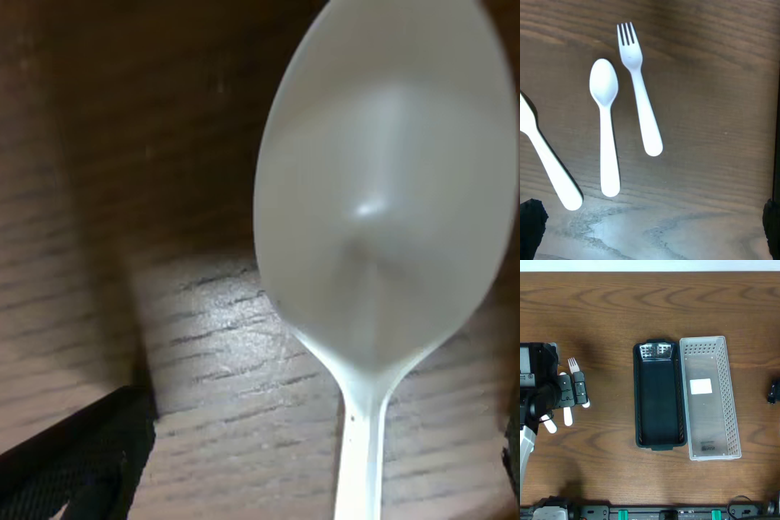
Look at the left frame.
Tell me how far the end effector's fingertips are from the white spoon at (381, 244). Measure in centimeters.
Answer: 4.2 cm
